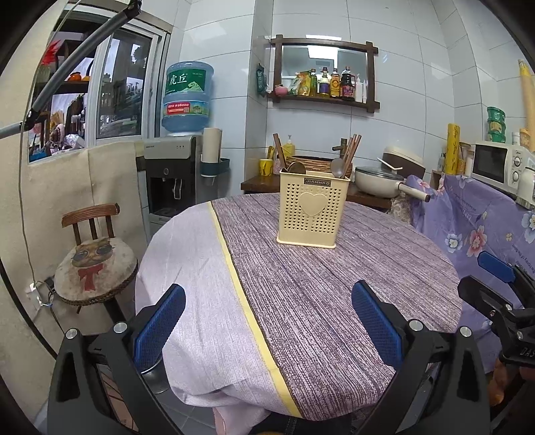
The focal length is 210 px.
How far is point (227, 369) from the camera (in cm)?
17.3
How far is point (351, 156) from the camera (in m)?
0.41
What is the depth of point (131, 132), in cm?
84.4
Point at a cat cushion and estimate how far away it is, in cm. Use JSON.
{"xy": [95, 268], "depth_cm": 43.5}
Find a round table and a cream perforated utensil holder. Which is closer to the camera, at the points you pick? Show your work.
Round table: at (301, 284), depth ≈ 31.8 cm
Cream perforated utensil holder: at (313, 209), depth ≈ 40.9 cm
Comparison: 31.8 < 40.9
Closer: round table
